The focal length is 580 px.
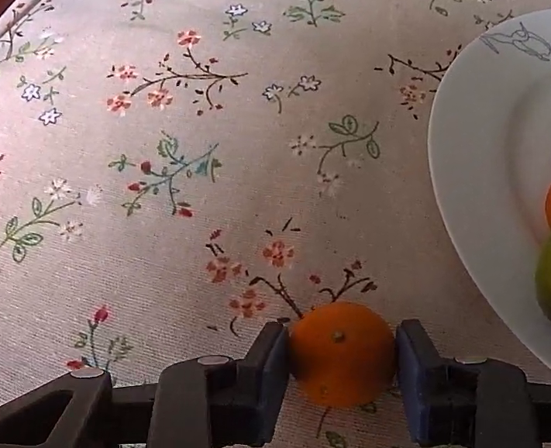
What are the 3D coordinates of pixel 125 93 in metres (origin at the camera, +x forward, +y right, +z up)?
(0.242, -0.066, 0.056)

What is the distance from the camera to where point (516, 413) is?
0.08 metres

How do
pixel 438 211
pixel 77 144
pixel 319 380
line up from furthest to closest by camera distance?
pixel 77 144
pixel 438 211
pixel 319 380

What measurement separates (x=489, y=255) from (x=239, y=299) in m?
0.08

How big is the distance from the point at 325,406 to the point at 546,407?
0.08 metres

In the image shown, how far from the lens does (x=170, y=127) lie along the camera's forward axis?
231mm

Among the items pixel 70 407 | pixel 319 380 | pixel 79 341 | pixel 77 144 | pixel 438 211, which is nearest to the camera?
pixel 70 407

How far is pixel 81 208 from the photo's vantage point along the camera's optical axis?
209 mm

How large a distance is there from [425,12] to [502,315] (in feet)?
0.54

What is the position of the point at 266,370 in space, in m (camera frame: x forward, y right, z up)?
(0.124, -0.002, -0.032)

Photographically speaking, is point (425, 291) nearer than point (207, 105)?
Yes

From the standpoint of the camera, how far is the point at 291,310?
0.599ft

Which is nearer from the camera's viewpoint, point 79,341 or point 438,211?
point 79,341

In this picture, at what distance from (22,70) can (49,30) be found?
3.0cm

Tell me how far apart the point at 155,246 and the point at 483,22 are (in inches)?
7.31

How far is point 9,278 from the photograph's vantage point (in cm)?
19.3

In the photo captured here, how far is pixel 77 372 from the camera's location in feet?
0.56

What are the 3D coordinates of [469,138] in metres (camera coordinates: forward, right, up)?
(0.200, 0.070, 0.031)

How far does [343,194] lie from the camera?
0.20 m

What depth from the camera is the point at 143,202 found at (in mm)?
209

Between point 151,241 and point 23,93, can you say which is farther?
point 23,93

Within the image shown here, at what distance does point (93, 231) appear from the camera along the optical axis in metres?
0.20
